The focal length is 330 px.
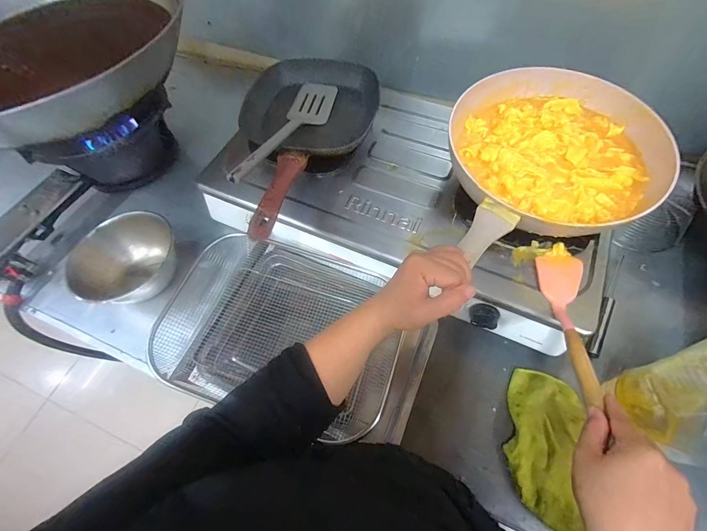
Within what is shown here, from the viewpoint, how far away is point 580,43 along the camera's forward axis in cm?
73.2

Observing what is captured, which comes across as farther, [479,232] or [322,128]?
[322,128]

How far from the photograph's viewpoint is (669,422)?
40.7 centimetres

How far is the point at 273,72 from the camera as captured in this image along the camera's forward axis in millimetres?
647

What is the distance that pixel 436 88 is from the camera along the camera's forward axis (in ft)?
2.82

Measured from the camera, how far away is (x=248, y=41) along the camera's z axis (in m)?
1.03

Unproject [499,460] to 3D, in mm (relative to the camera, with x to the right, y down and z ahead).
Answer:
(216, 288, 486)

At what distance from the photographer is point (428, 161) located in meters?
0.61

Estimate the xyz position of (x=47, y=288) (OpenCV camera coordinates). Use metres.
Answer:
(-0.593, 0.045, 0.637)

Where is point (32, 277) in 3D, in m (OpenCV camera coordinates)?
(-0.622, 0.024, 0.637)

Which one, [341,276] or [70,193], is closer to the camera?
[341,276]

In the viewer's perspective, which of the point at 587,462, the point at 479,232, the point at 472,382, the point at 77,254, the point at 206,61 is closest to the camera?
the point at 587,462

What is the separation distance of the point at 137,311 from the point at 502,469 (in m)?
0.67

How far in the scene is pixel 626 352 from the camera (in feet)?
1.95

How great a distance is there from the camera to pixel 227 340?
0.57 metres

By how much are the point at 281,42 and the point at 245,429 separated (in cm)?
121.3

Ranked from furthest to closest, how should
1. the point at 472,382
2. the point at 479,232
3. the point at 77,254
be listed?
the point at 77,254, the point at 472,382, the point at 479,232

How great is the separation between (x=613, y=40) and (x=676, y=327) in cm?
60.6

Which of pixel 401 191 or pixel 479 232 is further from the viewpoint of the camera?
pixel 401 191

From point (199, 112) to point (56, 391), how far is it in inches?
50.11

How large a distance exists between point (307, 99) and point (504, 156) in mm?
377

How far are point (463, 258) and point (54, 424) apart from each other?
1.81m

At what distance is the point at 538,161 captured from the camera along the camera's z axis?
492mm
